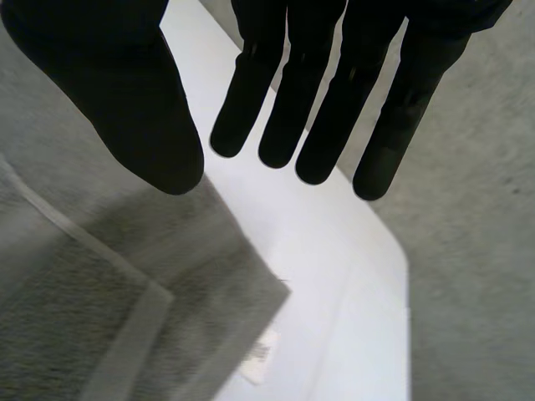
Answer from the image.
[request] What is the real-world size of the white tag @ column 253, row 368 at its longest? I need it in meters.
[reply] I'd put the white tag @ column 253, row 368 at 0.043 meters.
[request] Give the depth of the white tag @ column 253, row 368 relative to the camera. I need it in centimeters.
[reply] Somewhere near 23.4 centimeters.
